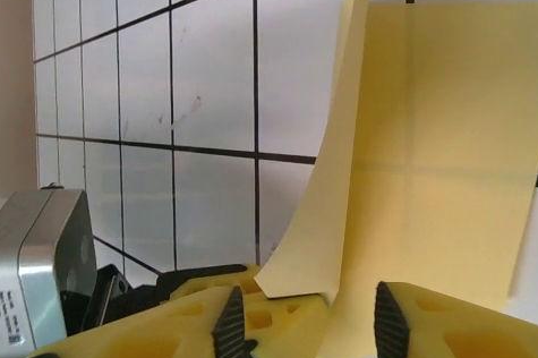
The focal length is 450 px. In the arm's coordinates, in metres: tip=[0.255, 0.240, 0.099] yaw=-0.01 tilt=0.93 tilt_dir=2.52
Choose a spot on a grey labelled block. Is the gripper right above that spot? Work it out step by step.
Grey labelled block: pixel (23, 279)
Where the gripper would land: (500, 241)
Error right in the image: about -0.089 m
Error up in the image: about -0.006 m
Image right, in the arm's axes = (cos(yaw), sin(yaw)) = (cos(-0.01), sin(-0.01)) = (1.000, -0.010)
Image up, in the arm's axes = (-sin(yaw), cos(yaw)) = (0.010, 1.000)
Move = error right * image right + error up * image up = -0.089 * (1.000, -0.010) + (-0.006) * (0.010, 1.000) = (-0.089, -0.005) m
Goal = tip + move = (0.255, 0.240) + (-0.089, -0.005) = (0.166, 0.235) m
Length of the move = sqrt((-0.089)^2 + (-0.005)^2) = 0.089 m
Lined up (within 0.02 m)? 0.089 >= 0.02, so no
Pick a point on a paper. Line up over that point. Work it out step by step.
Paper: pixel (453, 160)
Where the gripper would land: (500, 241)
Error right in the image: about -0.016 m
Error up in the image: about 0.028 m
Image right, in the arm's axes = (cos(yaw), sin(yaw)) = (cos(-0.01), sin(-0.01)) = (1.000, -0.010)
Image up, in the arm's axes = (-sin(yaw), cos(yaw)) = (0.010, 1.000)
Move = error right * image right + error up * image up = -0.016 * (1.000, -0.010) + 0.028 * (0.010, 1.000) = (-0.016, 0.028) m
Goal = tip + move = (0.255, 0.240) + (-0.016, 0.028) = (0.239, 0.268) m
Length of the move = sqrt((-0.016)^2 + 0.028^2) = 0.032 m
Already lined up (within 0.02 m)? 0.032 >= 0.02, so no
